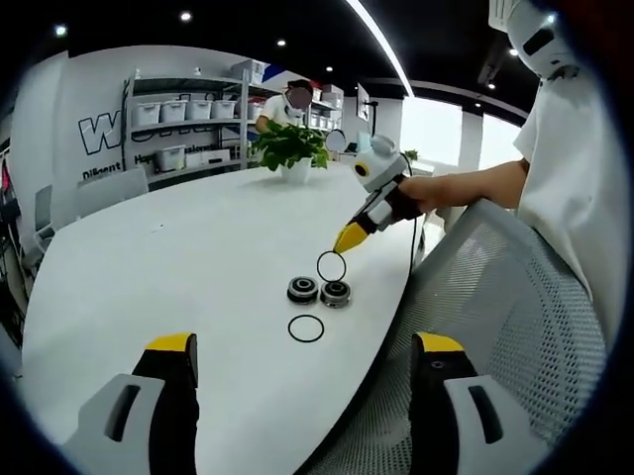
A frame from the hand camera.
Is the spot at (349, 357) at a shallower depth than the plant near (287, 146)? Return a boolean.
true
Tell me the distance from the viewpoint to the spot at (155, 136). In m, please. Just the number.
1.78
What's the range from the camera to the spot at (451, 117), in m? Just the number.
3.95
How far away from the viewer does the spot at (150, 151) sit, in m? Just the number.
1.82
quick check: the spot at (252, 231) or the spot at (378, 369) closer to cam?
spot at (378, 369)
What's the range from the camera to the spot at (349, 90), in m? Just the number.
4.74
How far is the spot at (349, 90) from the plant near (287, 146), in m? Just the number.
5.58
